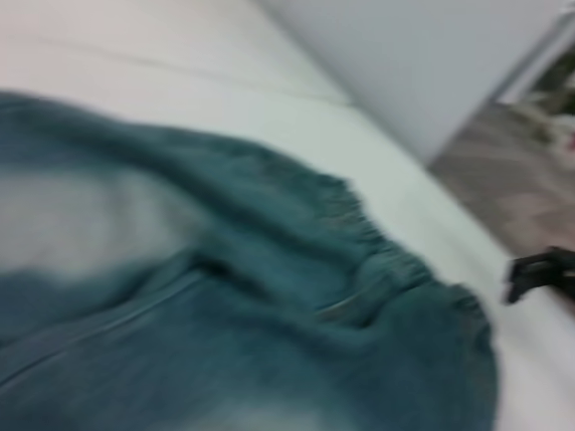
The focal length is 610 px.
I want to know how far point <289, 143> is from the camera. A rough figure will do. about 27 inches
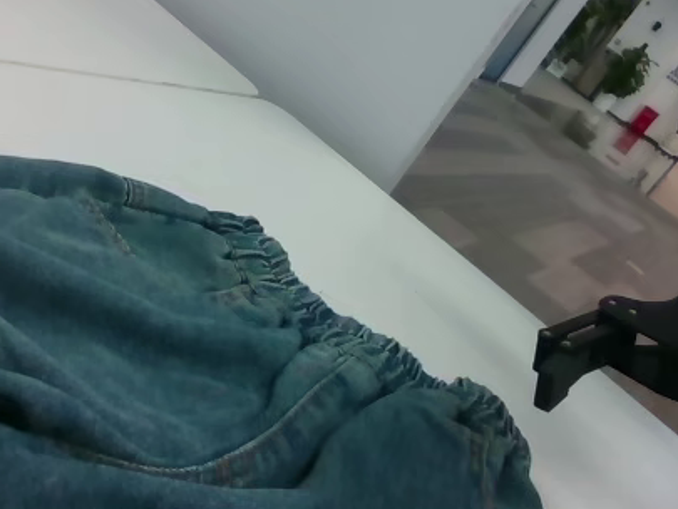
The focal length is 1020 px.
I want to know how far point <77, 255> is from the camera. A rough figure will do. about 18 inches
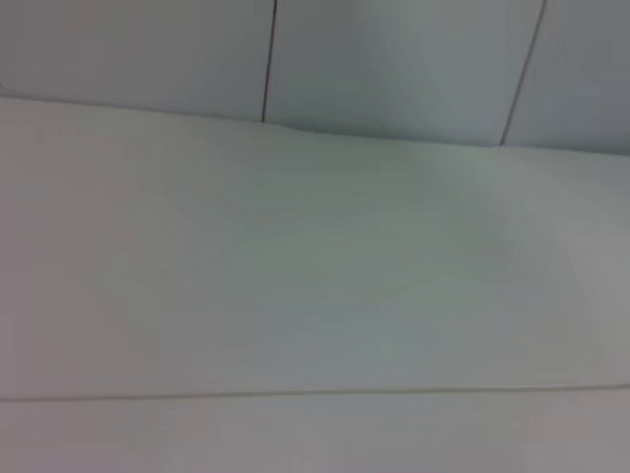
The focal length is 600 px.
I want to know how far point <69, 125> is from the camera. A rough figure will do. about 29 inches
